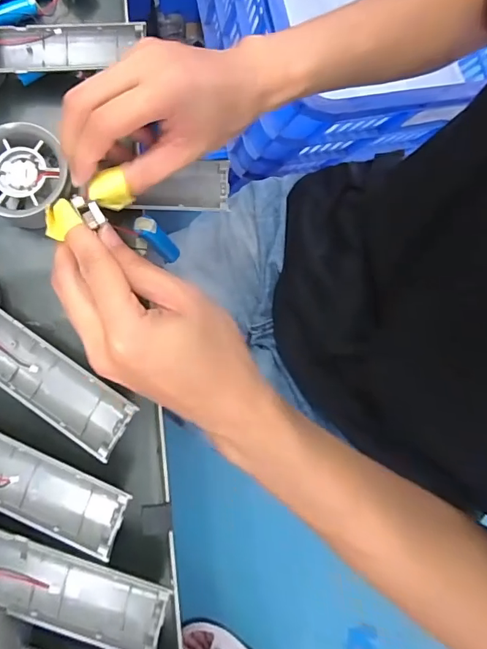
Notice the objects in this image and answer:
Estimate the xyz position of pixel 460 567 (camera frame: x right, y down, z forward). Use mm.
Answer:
(101, 109, 310)

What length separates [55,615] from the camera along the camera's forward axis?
0.28 metres

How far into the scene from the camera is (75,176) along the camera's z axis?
22.2 cm

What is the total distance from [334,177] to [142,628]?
0.39 metres

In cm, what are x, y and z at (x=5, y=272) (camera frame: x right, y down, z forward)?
(-18.3, -4.1, 32.4)

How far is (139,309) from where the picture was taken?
229mm

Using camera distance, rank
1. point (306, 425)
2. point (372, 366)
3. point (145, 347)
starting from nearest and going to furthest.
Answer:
point (145, 347), point (306, 425), point (372, 366)

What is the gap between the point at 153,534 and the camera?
317 millimetres

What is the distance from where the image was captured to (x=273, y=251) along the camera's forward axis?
18.39 inches

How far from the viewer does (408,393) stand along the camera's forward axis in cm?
36.5

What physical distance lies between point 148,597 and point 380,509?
134 mm

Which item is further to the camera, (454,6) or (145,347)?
(454,6)

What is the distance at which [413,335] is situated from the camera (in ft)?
1.16

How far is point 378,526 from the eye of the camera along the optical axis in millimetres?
297

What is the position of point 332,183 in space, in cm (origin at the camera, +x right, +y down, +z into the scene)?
(8.7, -15.2, 47.2)

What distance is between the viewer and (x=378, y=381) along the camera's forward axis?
38.8 centimetres

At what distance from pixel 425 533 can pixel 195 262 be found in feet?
0.88

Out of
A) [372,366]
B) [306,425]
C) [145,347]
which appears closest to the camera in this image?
[145,347]

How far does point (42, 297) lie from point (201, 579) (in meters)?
0.93

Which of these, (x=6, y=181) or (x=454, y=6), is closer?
(x=6, y=181)

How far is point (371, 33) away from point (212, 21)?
0.49 m

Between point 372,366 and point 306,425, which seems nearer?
point 306,425

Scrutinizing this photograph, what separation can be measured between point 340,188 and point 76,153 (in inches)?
12.35
